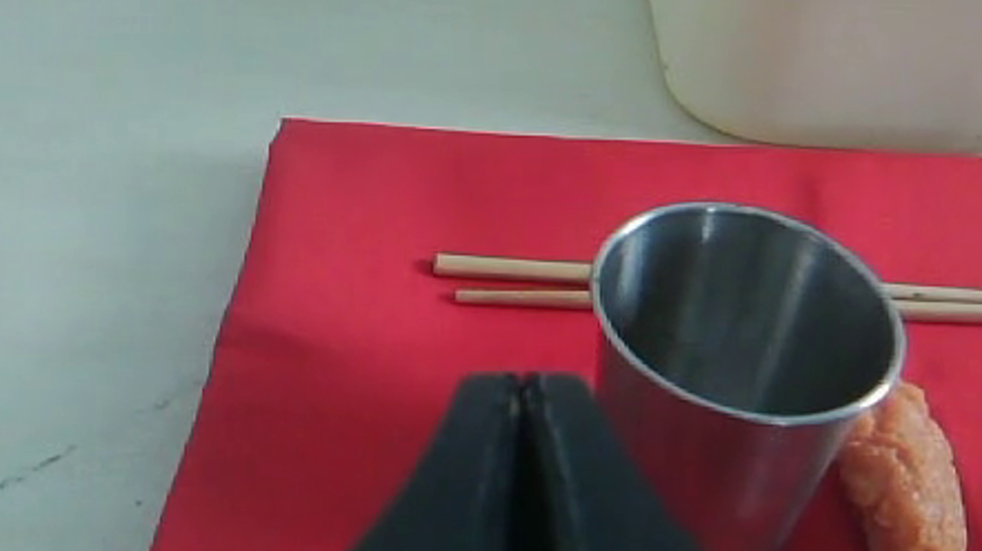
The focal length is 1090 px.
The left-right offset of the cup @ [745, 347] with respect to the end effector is 6cm to the right.
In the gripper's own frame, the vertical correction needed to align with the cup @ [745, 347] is 9cm down.
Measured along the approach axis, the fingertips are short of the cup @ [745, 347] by 18cm.
